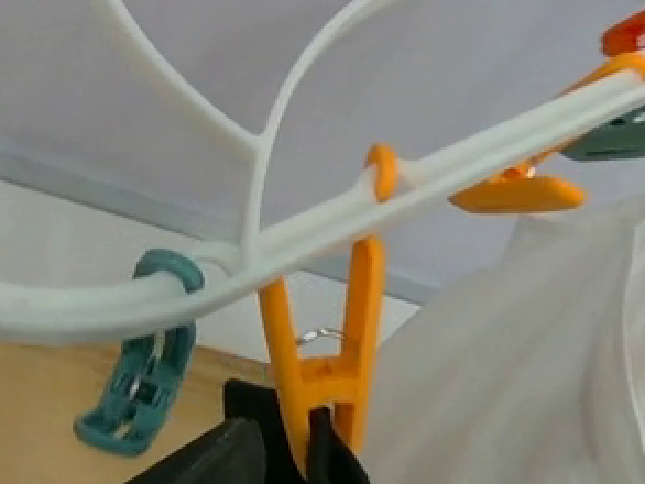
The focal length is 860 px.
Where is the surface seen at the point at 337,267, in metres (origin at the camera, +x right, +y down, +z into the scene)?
(0.015, 0.024, 0.810)

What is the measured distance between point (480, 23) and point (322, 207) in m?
0.444

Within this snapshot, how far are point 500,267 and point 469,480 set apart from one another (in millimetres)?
124

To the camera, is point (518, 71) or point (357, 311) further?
point (518, 71)

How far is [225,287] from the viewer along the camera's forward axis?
168 mm

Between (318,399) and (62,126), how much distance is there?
52.8 centimetres

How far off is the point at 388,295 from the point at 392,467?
0.303 metres

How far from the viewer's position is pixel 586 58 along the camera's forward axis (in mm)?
614

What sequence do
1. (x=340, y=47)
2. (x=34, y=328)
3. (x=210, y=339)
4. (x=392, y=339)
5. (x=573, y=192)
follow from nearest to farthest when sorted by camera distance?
(x=34, y=328) → (x=573, y=192) → (x=392, y=339) → (x=340, y=47) → (x=210, y=339)

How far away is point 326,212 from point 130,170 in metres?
0.558

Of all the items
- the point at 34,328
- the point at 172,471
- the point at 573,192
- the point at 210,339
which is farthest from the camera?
the point at 210,339

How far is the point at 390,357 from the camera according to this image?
0.554m

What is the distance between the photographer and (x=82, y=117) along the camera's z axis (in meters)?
0.668

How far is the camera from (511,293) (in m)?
0.477

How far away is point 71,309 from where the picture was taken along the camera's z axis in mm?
160

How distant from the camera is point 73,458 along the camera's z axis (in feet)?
1.951

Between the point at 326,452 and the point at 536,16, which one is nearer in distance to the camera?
the point at 326,452

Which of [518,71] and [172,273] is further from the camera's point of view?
[518,71]

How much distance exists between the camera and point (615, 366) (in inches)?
15.61

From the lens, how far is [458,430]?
1.629 feet

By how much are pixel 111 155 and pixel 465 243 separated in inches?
12.49

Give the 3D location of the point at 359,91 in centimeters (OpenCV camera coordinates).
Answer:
(2.9, -10.9, 64.4)

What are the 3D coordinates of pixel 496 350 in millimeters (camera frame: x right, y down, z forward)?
(99, 62, 483)
